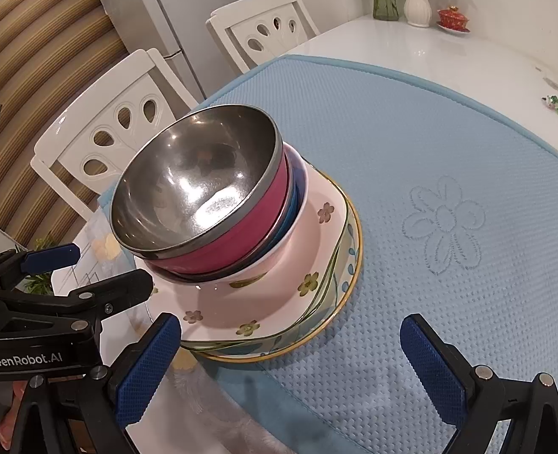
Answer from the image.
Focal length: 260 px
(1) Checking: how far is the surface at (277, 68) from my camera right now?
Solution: It's 46.5 cm away.
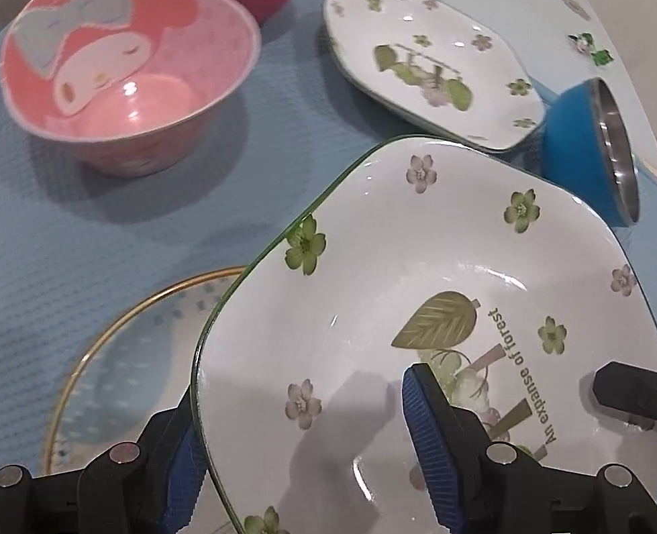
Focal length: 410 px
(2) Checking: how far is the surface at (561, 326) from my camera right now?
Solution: It's 15.8 cm away.
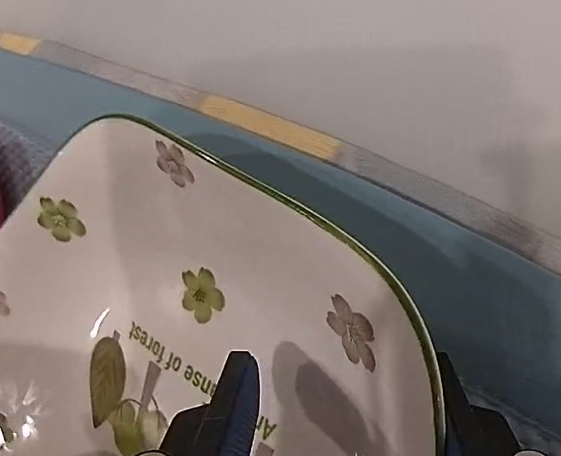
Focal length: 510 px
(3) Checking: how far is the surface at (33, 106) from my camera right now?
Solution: It's 23.3 cm away.
